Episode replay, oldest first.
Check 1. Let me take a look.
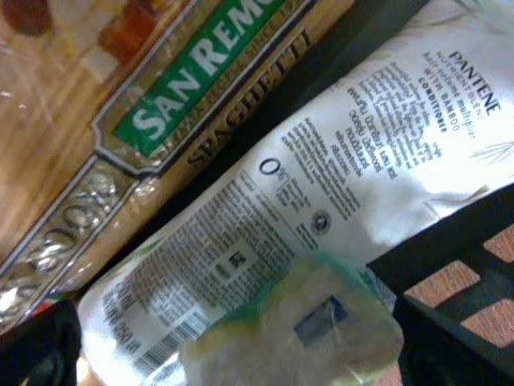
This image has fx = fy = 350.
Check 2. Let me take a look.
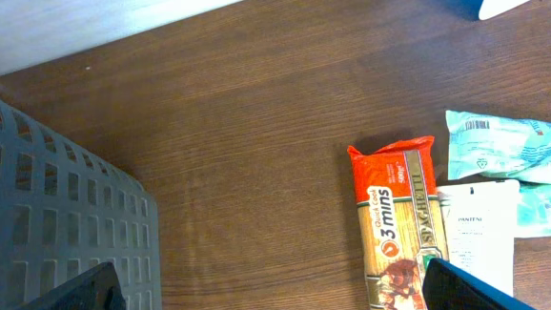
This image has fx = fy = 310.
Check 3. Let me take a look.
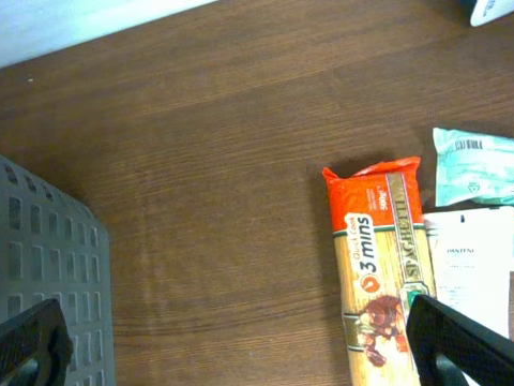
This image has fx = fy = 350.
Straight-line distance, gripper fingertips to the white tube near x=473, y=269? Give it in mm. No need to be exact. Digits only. 284
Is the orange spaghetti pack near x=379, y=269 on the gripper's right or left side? right
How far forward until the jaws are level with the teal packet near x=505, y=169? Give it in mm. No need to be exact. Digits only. 225
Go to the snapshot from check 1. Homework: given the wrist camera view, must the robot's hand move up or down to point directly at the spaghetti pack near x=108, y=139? up
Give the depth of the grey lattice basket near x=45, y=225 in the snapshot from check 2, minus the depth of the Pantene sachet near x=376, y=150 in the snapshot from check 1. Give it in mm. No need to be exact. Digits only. 111
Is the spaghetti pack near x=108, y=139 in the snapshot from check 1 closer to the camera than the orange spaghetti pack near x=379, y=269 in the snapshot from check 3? Yep.
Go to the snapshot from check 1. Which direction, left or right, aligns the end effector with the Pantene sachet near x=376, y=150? right
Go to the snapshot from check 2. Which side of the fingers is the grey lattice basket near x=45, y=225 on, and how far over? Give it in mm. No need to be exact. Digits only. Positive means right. -158
